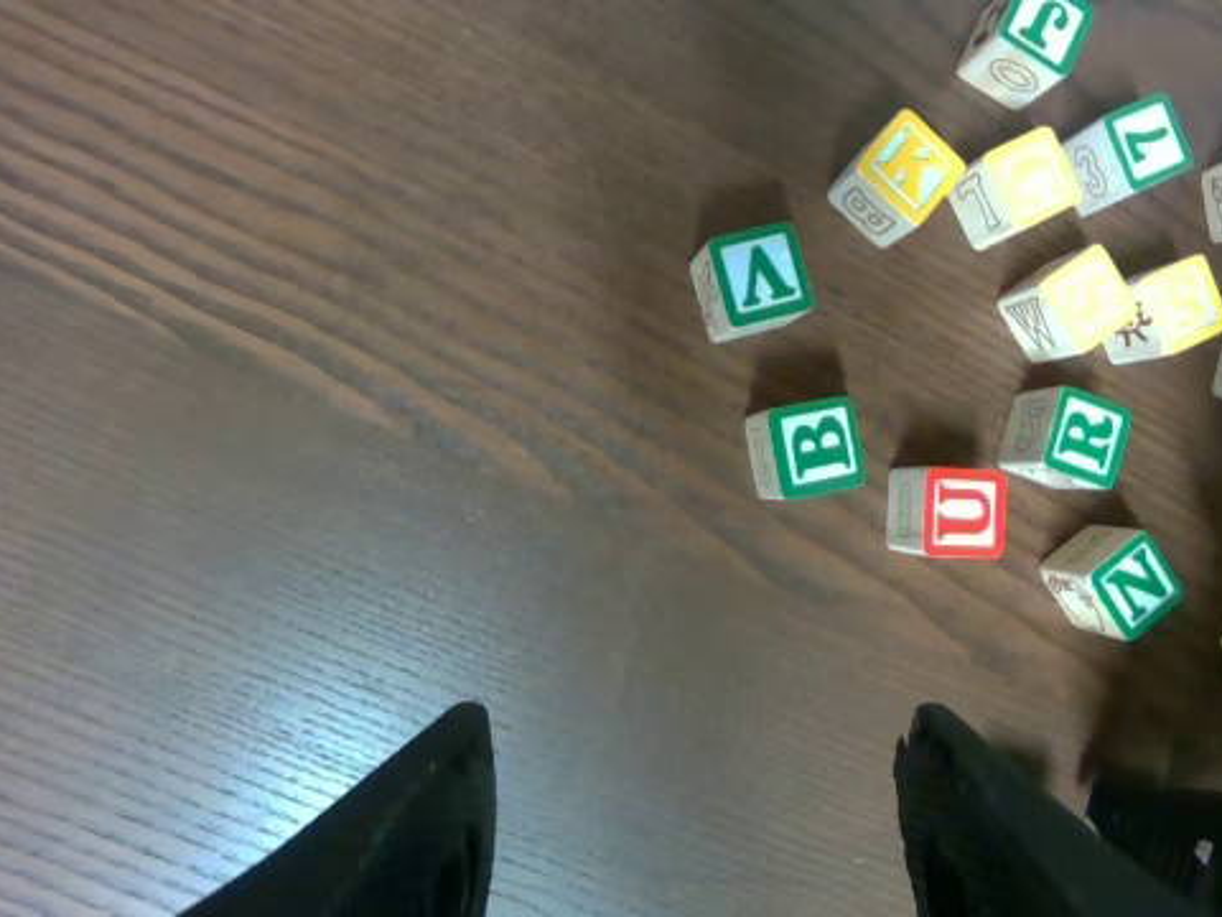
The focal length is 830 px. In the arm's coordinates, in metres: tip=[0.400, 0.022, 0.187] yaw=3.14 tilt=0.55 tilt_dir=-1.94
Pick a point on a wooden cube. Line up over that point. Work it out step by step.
Wooden cube: at (1017, 192)
Spot straight below the gripper: (568, 584)
Gap right in the image ≈ 0.150 m
Gap up in the image ≈ 0.137 m
Image right, in the arm's axes = (cos(yaw), sin(yaw)) = (cos(3.14), sin(3.14)) = (-1.000, 0.002)
Image up, in the arm's axes = (-sin(yaw), cos(yaw)) = (-0.002, -1.000)
Move = gap right * image right + gap up * image up = 0.150 * (-1.000, 0.002) + 0.137 * (-0.002, -1.000) = (-0.150, -0.137) m
Goal = tip + move = (0.400, 0.022) + (-0.150, -0.137) = (0.250, -0.115) m
Distance to move = sqrt((-0.150)^2 + (-0.137)^2) = 0.203 m
Lined up already (within 0.02 m)? 0.203 >= 0.02, so no
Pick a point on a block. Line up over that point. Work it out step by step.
Block: at (892, 189)
Spot straight below the gripper: (568, 584)
Gap right in the image ≈ 0.104 m
Gap up in the image ≈ 0.135 m
Image right, in the arm's axes = (cos(yaw), sin(yaw)) = (cos(3.14), sin(3.14)) = (-1.000, 0.002)
Image up, in the arm's axes = (-sin(yaw), cos(yaw)) = (-0.002, -1.000)
Move = gap right * image right + gap up * image up = 0.104 * (-1.000, 0.002) + 0.135 * (-0.002, -1.000) = (-0.104, -0.135) m
Goal = tip + move = (0.400, 0.022) + (-0.104, -0.135) = (0.296, -0.113) m
Distance to move = sqrt((-0.104)^2 + (-0.135)^2) = 0.170 m
Lined up already (within 0.02 m)? 0.170 >= 0.02, so no
